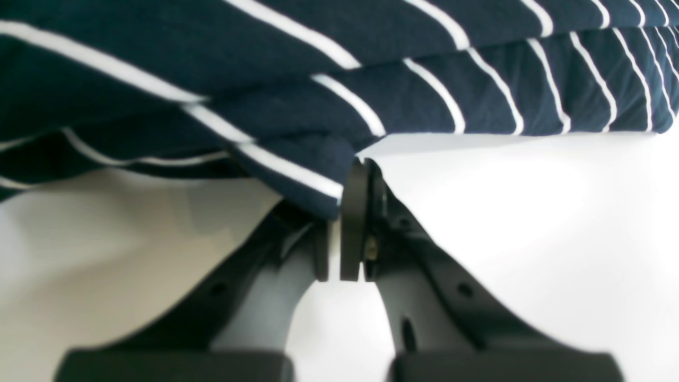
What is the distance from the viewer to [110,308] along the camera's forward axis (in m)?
0.092

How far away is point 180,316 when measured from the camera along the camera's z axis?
55 millimetres

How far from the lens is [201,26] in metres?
0.065

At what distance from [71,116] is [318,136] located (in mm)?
58

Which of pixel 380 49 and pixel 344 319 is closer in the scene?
pixel 380 49

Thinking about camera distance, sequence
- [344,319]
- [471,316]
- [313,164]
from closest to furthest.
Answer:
1. [471,316]
2. [313,164]
3. [344,319]

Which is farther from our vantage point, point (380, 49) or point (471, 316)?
point (380, 49)

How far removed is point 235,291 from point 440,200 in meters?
0.107

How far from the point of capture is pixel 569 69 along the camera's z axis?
0.436 ft

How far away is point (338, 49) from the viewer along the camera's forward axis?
7.5 cm

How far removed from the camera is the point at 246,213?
109mm

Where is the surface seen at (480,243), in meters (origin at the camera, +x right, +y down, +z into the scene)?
(0.067, 0.024, 0.142)

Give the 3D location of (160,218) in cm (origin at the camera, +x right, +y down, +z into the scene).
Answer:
(-6.5, 0.9, 10.2)

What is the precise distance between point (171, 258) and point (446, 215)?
11.7 cm

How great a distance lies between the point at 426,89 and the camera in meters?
0.098

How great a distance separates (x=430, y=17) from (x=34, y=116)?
104 millimetres

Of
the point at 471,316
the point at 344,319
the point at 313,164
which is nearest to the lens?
the point at 471,316

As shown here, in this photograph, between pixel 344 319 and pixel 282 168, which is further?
pixel 344 319

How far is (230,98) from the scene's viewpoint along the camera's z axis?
0.073 m

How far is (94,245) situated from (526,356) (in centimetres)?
12.3

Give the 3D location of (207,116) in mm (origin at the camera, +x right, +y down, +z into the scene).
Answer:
(-34, -19, 72)

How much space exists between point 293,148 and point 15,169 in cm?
8.4

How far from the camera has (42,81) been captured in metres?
0.061
